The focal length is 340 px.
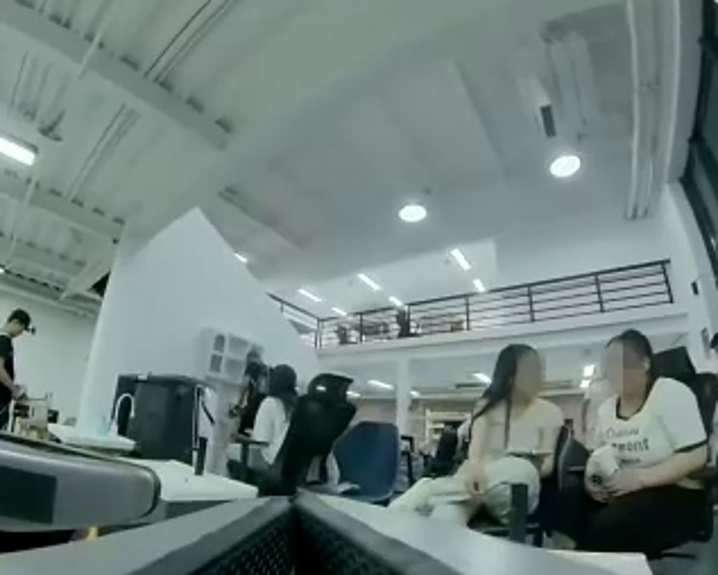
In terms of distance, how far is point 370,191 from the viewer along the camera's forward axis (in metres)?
6.880

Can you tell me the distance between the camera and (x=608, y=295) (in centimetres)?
547.4

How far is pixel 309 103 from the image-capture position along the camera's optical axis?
169.8 cm

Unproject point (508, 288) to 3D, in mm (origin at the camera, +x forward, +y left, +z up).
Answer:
(6303, -2825, 11)

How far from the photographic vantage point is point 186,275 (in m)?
3.894

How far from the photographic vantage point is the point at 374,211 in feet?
24.323

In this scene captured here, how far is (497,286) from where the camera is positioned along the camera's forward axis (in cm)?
672.5

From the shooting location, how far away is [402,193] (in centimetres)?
688.6

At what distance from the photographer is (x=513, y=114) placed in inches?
195.32

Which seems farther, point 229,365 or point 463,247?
point 463,247

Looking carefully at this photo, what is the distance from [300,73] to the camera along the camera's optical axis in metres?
1.724

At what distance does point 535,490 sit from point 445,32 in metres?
1.853

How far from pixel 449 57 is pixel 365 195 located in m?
5.595

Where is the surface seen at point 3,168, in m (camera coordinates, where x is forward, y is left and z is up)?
(1.980, 3.086, 1.191)

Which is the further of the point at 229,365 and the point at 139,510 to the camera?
the point at 229,365

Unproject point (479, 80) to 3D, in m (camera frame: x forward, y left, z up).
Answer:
(4.501, -1.769, 2.952)

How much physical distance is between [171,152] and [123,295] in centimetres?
141.5

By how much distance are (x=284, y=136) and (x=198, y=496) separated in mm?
1896

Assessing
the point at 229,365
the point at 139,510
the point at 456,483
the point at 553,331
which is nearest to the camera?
the point at 139,510

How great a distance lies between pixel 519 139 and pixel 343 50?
15.976 feet

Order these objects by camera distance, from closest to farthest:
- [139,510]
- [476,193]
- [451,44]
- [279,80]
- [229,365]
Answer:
[139,510] < [451,44] < [279,80] < [229,365] < [476,193]

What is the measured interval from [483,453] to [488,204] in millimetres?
6384

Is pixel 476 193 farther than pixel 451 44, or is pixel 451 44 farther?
pixel 476 193
